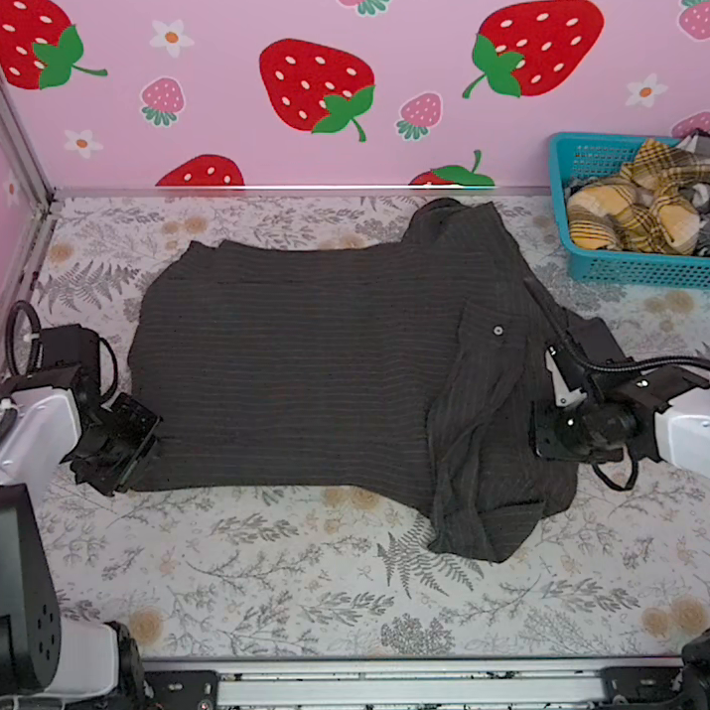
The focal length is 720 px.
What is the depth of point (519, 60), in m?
1.088
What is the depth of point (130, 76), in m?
1.100
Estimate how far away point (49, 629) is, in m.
0.468
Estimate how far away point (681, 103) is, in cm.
114.7
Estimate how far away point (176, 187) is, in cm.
126.6
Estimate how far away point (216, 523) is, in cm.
88.4
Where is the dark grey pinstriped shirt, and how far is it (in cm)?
(418, 374), 93.2 cm
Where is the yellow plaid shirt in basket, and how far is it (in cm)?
(646, 206), 107.8 cm
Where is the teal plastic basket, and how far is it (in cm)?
(572, 156), 119.0 cm
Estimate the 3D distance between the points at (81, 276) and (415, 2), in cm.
64.7
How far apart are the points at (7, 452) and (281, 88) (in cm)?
72.1
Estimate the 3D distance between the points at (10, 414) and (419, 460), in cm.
51.0
